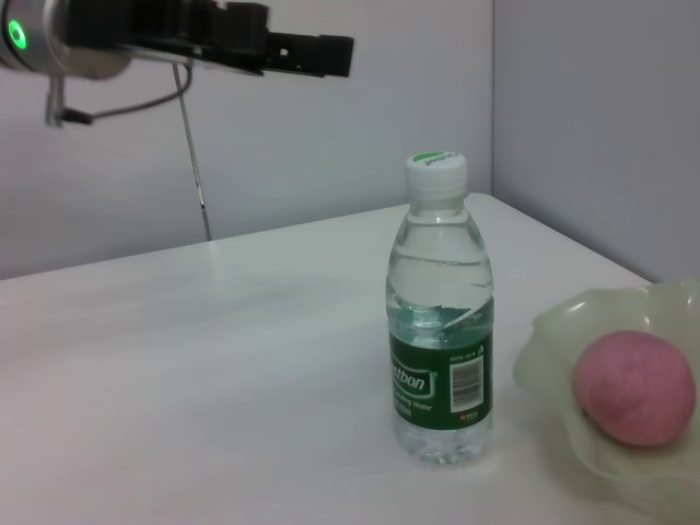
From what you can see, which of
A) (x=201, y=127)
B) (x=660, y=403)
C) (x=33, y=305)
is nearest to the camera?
(x=660, y=403)

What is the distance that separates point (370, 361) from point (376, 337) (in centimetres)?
3.5

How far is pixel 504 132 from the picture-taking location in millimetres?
798

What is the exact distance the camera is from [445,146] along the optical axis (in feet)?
2.683

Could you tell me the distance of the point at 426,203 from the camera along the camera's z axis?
33.6cm

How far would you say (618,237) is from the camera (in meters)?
0.621

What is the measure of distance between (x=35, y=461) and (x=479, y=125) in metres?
0.610

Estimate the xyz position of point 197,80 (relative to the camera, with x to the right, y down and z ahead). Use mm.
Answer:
(-169, -194, 702)

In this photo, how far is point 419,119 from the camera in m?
0.794

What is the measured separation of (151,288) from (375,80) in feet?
1.119

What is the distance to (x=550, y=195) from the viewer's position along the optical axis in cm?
72.4

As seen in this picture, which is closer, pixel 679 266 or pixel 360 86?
pixel 679 266

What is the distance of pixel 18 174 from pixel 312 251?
307 mm

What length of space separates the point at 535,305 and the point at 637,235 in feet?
0.406

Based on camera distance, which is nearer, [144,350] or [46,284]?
[144,350]

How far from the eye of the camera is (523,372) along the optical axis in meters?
0.374

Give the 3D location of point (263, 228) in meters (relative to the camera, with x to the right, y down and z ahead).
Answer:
(-0.113, -0.043, 0.790)

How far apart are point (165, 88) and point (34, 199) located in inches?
7.02

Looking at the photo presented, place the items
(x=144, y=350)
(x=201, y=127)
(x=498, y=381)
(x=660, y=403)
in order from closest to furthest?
(x=660, y=403) → (x=498, y=381) → (x=144, y=350) → (x=201, y=127)

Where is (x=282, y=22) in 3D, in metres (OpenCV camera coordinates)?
(-0.079, -0.255, 0.702)

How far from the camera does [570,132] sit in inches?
26.25

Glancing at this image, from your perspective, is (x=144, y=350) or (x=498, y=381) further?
(x=144, y=350)

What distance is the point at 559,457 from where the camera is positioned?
15.20 inches
